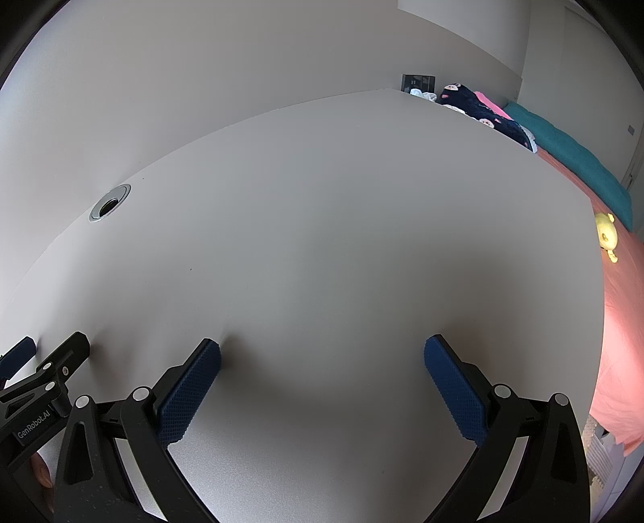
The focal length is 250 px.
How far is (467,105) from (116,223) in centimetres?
77.9

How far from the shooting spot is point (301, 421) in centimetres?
8.8

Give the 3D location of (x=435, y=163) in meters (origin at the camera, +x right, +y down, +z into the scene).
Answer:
(0.112, -0.105, 0.208)

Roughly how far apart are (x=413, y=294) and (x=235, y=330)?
92 mm

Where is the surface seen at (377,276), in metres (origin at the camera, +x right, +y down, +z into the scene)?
(0.030, 0.003, 0.130)

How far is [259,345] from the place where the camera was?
0.355 ft

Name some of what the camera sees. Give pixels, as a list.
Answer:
- pink sheet (620, 322)
- grommet (110, 202)

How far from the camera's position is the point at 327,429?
85mm

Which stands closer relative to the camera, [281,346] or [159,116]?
[281,346]

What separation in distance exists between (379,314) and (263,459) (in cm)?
8.5

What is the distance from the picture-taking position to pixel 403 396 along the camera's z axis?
0.093 m

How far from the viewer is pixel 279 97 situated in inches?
11.79

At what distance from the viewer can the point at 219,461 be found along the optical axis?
75 millimetres

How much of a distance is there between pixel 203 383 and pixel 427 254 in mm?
135

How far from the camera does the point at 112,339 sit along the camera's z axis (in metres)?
0.106

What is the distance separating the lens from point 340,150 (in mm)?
218

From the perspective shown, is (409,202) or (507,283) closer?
(507,283)

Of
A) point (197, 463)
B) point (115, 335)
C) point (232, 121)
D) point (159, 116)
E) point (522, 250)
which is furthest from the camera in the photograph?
point (232, 121)
